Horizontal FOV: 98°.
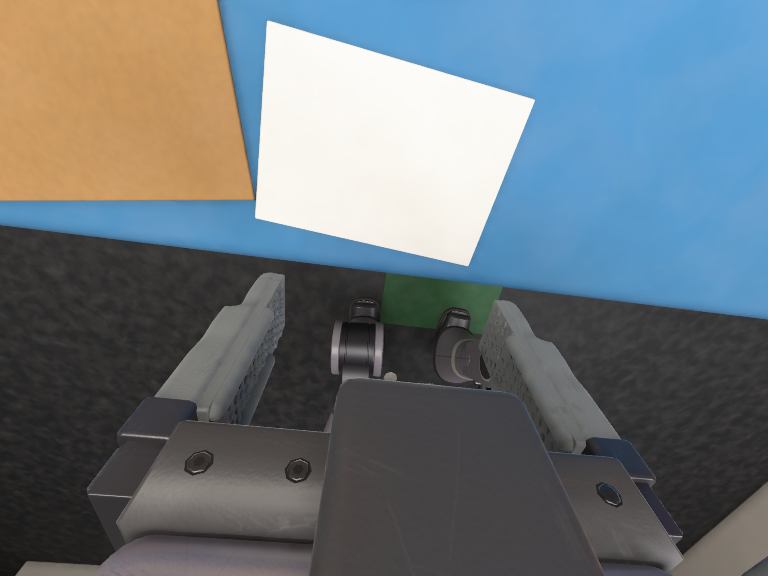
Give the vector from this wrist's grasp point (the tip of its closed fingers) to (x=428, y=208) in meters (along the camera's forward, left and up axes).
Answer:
(0.046, -0.025, 0.060)

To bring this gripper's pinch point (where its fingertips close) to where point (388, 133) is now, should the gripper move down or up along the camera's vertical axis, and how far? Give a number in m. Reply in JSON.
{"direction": "up", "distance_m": 0.096}

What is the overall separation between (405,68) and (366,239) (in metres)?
0.09

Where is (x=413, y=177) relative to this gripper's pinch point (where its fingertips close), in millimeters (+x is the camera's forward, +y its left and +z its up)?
(37, -15, 76)

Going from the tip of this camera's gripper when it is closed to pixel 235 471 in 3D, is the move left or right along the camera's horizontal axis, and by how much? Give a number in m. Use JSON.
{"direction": "left", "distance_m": 0.028}

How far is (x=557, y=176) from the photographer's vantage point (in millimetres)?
197

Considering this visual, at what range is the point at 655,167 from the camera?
0.20m

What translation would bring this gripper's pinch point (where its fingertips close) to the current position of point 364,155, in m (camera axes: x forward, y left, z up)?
(0.031, 0.013, 0.086)

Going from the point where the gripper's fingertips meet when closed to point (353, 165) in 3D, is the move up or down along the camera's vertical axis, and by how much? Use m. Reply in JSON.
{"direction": "up", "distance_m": 0.082}

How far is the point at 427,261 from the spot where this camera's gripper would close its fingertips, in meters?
0.08

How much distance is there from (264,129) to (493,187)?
13.3 cm

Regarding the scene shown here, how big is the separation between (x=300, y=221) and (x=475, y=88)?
0.400 ft

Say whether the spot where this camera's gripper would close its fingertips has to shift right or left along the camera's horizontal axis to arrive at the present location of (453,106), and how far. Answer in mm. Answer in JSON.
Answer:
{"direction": "right", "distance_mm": 35}

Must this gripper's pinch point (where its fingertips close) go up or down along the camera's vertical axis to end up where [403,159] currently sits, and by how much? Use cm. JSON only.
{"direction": "up", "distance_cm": 8.4}

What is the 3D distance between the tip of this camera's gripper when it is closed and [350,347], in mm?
500

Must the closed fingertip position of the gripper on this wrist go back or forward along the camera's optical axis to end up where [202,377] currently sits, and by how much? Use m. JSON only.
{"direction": "back", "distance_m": 0.068}

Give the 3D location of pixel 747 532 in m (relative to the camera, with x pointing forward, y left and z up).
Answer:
(1.604, -1.738, -1.169)

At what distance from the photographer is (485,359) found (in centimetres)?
15.5

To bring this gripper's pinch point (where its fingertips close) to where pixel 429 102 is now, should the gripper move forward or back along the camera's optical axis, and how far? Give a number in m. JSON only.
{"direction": "forward", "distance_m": 0.019}

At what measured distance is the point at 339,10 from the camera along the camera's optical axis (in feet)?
0.52
